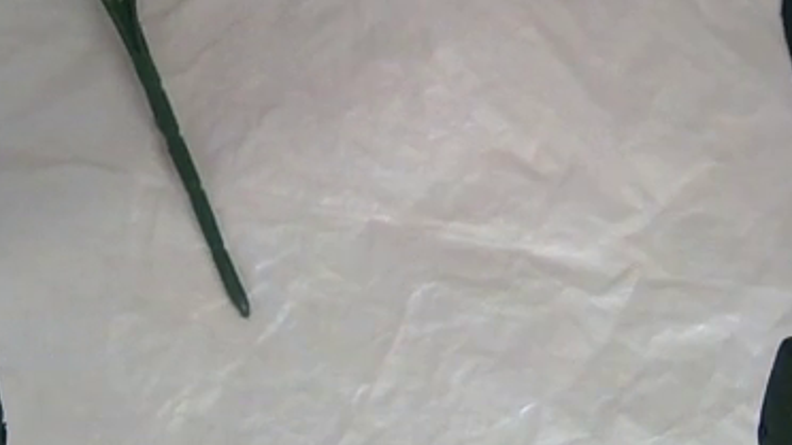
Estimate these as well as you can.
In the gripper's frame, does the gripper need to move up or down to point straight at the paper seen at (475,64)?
down
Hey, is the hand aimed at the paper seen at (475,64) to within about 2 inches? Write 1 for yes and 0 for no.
0
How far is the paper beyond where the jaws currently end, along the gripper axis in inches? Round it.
12 inches
